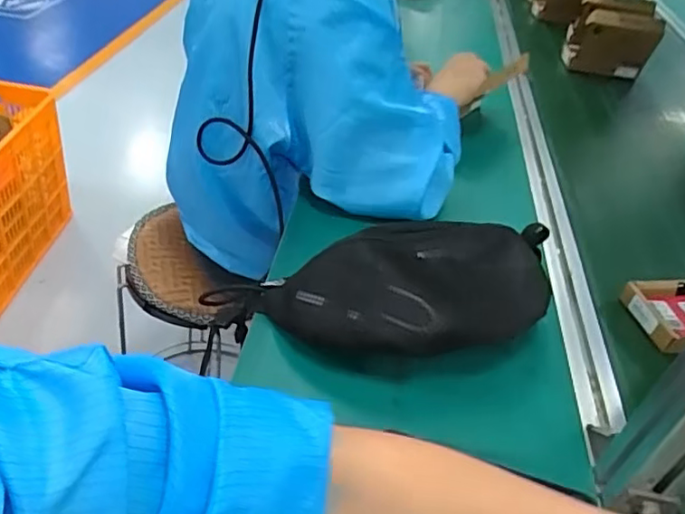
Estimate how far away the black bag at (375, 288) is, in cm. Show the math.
Endpoints: (199, 297), (550, 297)
Actual size: about 33.6 cm
Size in the image = 550 - 199 = 351 px
Focal length: about 590 px
Distance from the camera = focal length * actual size / size in the image = 590 * 33.6 / 351 = 56.5 cm
